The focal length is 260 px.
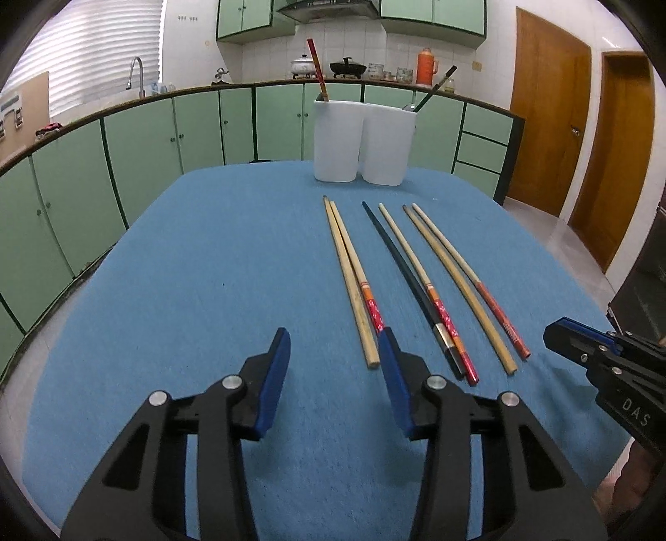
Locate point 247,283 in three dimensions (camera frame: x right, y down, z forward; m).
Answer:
(-0.067, 0.008, 0.191)

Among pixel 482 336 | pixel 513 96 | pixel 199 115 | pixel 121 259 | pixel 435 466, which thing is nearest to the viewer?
pixel 435 466

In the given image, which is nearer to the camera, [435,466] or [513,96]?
[435,466]

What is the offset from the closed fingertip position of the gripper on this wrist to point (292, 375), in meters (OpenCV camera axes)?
(-0.023, 0.023, 0.004)

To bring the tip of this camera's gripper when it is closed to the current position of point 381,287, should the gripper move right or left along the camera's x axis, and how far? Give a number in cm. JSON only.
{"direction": "right", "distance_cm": 3.6}

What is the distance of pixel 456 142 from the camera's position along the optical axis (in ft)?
4.856

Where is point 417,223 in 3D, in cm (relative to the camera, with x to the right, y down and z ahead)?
(9.4, -5.6, 27.5)

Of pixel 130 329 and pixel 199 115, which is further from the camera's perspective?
pixel 199 115

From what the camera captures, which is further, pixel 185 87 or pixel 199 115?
pixel 185 87

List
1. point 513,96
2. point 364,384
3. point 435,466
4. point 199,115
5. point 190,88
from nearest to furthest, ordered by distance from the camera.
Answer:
1. point 435,466
2. point 364,384
3. point 190,88
4. point 199,115
5. point 513,96

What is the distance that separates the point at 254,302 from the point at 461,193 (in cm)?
38.4

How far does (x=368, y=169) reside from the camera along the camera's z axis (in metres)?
0.363

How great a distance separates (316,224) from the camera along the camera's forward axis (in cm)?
26.6

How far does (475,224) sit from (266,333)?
11.41 inches

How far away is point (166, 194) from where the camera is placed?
0.339 m

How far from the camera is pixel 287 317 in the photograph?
0.167 m

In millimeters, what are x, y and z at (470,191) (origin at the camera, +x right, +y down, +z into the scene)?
(250, -150, 407)

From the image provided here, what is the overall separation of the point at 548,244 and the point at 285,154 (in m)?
2.197

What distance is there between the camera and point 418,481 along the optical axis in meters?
0.087

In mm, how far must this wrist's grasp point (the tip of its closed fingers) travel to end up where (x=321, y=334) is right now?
29

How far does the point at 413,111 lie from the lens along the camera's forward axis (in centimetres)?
31.0

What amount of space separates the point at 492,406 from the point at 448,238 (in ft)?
0.750

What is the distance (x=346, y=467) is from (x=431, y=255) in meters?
0.196

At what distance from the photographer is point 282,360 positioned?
9.9cm

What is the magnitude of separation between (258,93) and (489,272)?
2227 mm

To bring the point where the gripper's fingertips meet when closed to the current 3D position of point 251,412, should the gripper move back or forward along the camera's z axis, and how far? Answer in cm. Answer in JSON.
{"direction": "back", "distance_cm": 6.8}

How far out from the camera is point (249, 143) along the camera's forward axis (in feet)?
6.283
